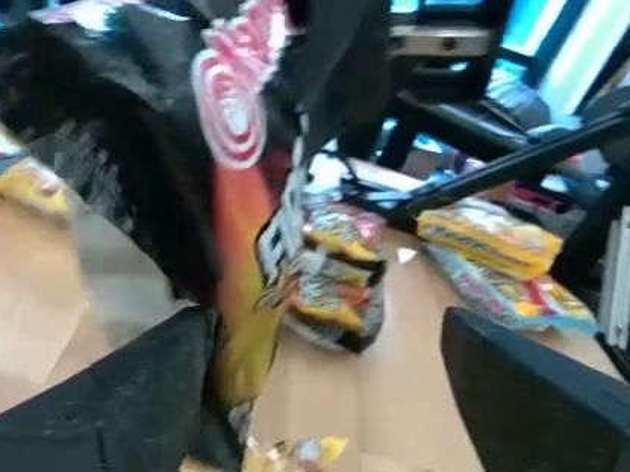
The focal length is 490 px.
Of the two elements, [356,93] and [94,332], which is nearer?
[356,93]

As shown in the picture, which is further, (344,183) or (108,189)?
(344,183)

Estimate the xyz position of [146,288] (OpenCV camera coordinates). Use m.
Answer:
(-0.038, 0.012, 0.108)

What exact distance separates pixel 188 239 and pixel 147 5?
0.150 feet

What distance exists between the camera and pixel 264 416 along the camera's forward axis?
11.56 inches

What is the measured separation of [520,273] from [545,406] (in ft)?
1.459

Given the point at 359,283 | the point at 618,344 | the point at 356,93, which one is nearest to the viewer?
the point at 356,93

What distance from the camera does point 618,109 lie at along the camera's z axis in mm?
509

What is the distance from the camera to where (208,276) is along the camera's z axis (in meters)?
0.103

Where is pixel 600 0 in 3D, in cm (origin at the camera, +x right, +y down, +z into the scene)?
(148.1, -122.8, 266.7)

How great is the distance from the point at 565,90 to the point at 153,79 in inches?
126.94

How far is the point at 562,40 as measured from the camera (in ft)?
9.331

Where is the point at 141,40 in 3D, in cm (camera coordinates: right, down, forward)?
(-3.1, -3.5, 8.6)

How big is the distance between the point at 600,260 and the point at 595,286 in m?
0.032

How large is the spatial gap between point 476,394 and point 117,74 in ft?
0.281

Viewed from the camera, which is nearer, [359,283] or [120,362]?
[120,362]

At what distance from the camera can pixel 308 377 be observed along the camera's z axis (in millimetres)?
333

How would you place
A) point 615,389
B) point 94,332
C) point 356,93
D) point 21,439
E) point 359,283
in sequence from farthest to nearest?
1. point 359,283
2. point 94,332
3. point 356,93
4. point 615,389
5. point 21,439

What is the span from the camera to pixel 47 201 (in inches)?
13.91

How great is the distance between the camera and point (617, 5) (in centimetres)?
260.1

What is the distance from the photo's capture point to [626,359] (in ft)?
1.667

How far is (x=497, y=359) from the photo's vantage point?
0.086 m

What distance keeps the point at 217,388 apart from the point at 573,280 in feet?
1.938
